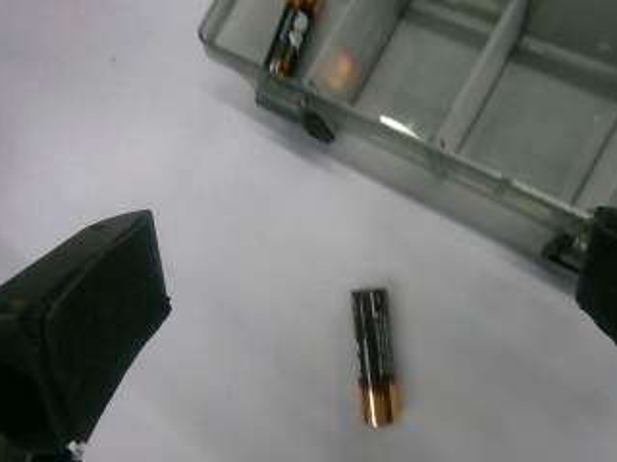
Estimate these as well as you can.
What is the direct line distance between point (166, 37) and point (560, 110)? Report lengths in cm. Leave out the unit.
18.4
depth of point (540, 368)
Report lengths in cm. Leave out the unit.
14.4
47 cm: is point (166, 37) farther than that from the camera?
no
